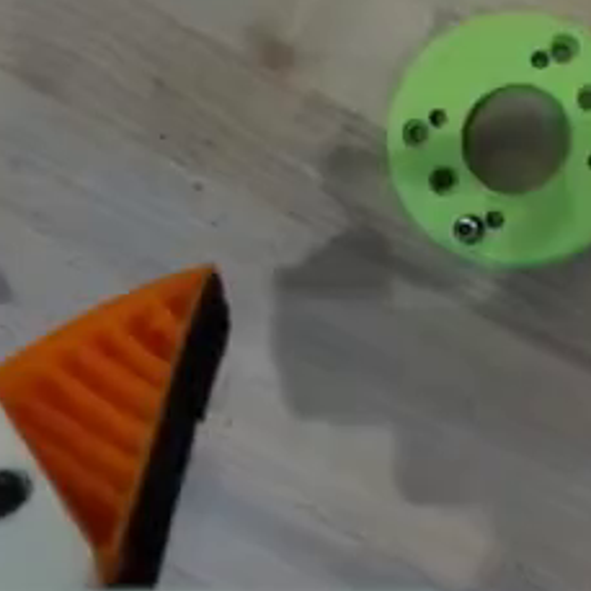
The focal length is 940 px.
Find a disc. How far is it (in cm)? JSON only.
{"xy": [514, 138], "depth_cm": 34.1}
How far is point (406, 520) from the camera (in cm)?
35.5
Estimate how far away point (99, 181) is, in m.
0.35
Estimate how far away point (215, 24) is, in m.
0.35
